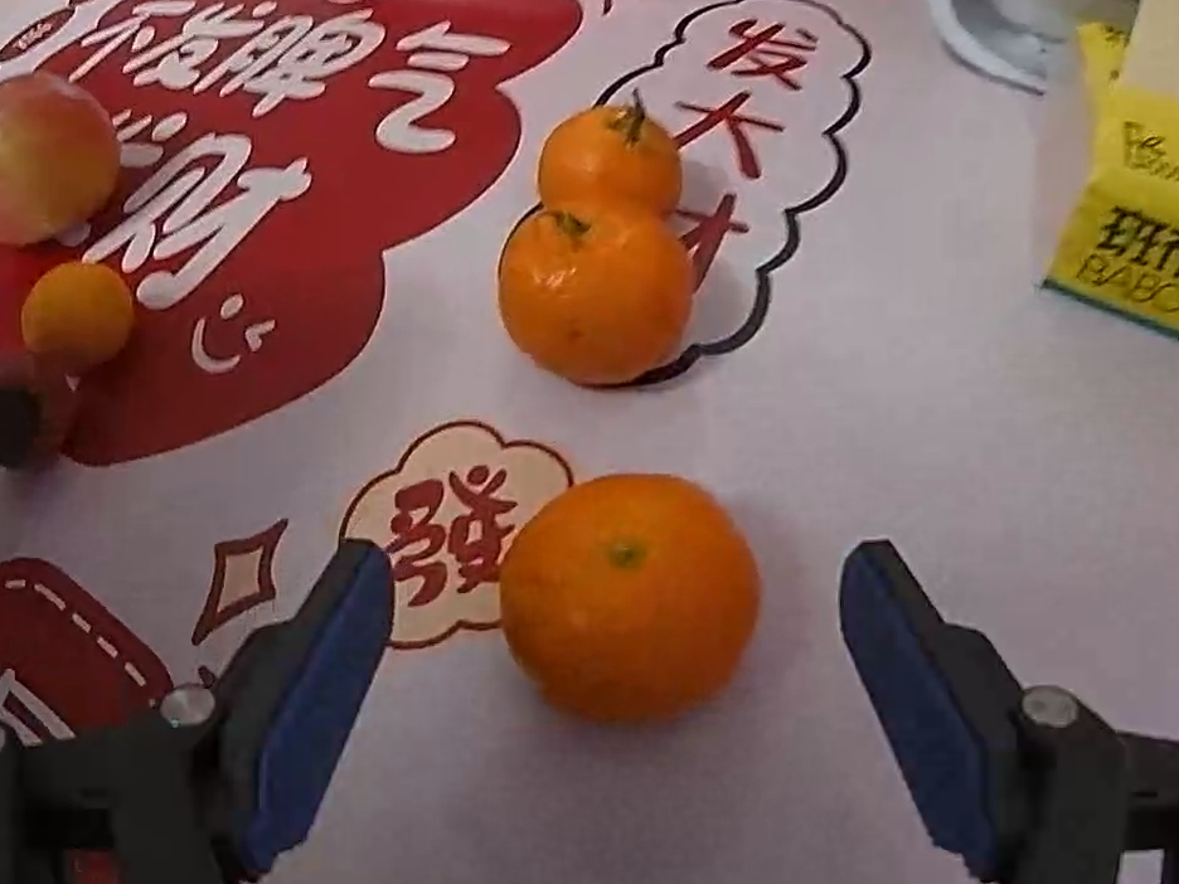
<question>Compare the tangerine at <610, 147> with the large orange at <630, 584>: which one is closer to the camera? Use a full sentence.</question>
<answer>Depth-wise, of the tangerine at <610, 147> and the large orange at <630, 584>, the nearer is the large orange.</answer>
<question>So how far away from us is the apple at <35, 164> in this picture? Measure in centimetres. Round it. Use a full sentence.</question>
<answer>Looking through the camera, the apple at <35, 164> is about 20 centimetres away.</answer>
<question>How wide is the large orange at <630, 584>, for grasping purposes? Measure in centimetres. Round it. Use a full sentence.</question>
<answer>The real width of the large orange at <630, 584> is roughly 4 centimetres.</answer>
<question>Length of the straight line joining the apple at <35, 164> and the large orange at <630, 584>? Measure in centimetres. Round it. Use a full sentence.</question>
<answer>The estimated distance from the large orange at <630, 584> to the apple at <35, 164> is 23 centimetres.</answer>
